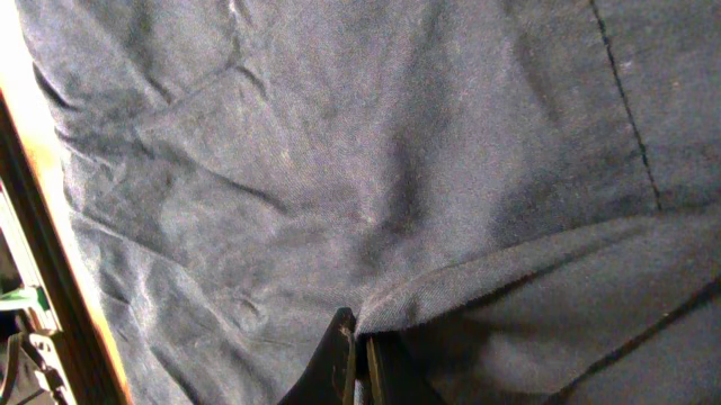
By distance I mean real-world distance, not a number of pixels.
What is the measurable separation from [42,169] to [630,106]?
0.40 m

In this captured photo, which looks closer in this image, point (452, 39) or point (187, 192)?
point (452, 39)

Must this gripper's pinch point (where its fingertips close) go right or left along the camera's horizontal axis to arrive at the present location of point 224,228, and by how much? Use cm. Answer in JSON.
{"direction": "left", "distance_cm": 5.0}

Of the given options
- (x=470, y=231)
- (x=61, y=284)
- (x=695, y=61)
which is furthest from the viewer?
(x=61, y=284)

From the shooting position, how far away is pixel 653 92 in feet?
0.23

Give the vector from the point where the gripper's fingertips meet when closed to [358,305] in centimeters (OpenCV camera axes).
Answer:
(0.1, -0.3, 1.7)

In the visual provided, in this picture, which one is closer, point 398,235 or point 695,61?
point 695,61

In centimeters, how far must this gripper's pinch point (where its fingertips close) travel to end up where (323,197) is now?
4.1

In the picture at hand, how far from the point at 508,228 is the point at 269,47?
88 millimetres

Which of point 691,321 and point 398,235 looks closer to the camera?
point 691,321

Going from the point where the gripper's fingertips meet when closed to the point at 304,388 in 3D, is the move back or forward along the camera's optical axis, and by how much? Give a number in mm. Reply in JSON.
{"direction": "back", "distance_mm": 38}

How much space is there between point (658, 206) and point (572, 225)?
0.052 feet

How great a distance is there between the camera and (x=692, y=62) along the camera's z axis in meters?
0.07

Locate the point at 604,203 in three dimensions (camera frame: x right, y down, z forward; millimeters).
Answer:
(53, 0, 78)

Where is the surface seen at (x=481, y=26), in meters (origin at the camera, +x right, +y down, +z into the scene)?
(0.028, -0.039, 0.082)

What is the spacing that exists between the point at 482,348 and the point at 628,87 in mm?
68

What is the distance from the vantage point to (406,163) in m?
0.10

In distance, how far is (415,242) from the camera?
0.330 ft

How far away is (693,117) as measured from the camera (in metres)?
0.07

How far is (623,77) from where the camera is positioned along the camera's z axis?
72 millimetres

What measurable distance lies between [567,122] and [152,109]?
0.16 m

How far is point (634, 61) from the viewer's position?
0.07m

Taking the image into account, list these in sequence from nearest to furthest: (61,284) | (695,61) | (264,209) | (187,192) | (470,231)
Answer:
(695,61) < (470,231) < (264,209) < (187,192) < (61,284)

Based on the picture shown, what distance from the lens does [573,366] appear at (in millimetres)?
84

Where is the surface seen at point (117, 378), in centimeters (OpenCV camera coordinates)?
(-22.5, 16.7, 33.9)

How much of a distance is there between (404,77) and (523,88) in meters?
0.03

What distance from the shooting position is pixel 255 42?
0.387 ft
